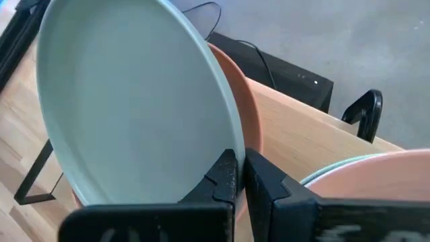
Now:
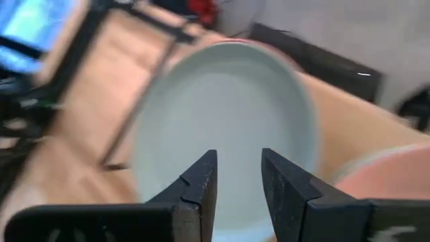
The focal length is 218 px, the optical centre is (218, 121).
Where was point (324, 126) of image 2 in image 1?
[275, 139]
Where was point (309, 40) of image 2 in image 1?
[266, 51]
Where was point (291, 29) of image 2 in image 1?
[249, 39]
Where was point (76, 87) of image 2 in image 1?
[4, 99]
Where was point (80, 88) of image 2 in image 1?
[9, 101]
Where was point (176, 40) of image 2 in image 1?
hidden
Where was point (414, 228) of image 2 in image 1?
on the gripper
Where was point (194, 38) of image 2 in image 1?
hidden
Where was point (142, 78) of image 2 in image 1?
hidden
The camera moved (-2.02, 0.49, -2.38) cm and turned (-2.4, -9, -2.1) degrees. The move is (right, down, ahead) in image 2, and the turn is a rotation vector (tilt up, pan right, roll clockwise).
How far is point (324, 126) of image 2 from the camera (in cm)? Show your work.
Match in image 1: (275, 139)
Lens distortion: small
Corrected for the turn = (275, 139) rotated by (2.4, 9, 2.1) degrees = (313, 133)
Parallax in x = 313 - 324 = -11 px
Pixels from centre = 313 - 218 = 95 px
Depth = (focal length * move right - pixels from centre * move ahead) / parallax = (218 * (-2.02) - 95 * (-2.38)) / (-11) = (-440.36 - (-226.1)) / (-11) = -214.26 / (-11) = 19.5 cm
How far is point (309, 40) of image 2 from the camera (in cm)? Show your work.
Match in image 1: (266, 51)
Lens distortion: small
Corrected for the turn = (266, 51) rotated by (2.4, 9, 2.1) degrees = (307, 40)
Parallax in x = 307 - 309 = -2 px, too small to triangulate
Estimated depth ~ 118.3 cm
